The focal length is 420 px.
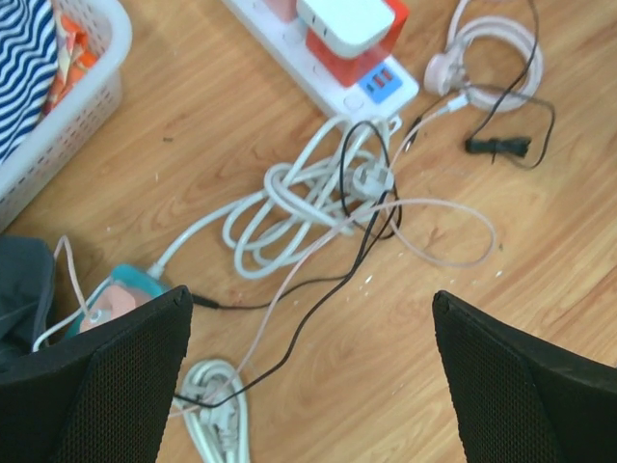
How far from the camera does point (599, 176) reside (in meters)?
0.415

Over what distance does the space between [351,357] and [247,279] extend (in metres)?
0.118

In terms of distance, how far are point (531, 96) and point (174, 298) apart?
427 mm

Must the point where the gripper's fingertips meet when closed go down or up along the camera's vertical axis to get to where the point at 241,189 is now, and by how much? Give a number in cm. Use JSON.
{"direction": "up", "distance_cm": 5.9}

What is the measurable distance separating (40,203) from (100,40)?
0.512 feet

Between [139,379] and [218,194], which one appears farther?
[218,194]

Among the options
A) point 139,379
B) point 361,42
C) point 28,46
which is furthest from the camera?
point 28,46

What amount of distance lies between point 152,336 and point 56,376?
0.041 metres

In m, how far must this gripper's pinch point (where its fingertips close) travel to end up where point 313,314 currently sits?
0.238

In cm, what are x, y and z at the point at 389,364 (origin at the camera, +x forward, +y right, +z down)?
(37.7, 7.4, 12.1)

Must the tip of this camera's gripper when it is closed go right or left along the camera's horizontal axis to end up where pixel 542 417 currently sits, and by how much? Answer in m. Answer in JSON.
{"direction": "right", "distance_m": 0.042}

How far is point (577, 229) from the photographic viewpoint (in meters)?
0.405

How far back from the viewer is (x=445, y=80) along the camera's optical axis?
391mm

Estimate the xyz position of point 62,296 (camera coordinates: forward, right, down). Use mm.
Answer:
(365, -217, 57)

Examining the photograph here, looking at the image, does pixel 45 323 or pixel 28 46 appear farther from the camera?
pixel 28 46

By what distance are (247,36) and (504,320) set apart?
14.67 inches

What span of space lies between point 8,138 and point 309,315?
0.288 metres

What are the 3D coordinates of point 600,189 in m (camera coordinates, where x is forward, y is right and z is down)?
(0.413, 0.293, -0.042)

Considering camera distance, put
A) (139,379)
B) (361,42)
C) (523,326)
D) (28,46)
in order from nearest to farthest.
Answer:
(139,379) → (361,42) → (28,46) → (523,326)

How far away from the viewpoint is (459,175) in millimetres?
407

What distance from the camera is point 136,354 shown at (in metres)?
0.101

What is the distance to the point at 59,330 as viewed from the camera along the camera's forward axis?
347 mm

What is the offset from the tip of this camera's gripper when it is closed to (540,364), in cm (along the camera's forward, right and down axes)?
(-7.3, 4.3, 0.5)

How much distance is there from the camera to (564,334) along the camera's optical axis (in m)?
0.389

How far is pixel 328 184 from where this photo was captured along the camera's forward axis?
1.167 ft

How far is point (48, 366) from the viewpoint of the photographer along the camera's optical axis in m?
0.073

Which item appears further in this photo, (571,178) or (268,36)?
(571,178)
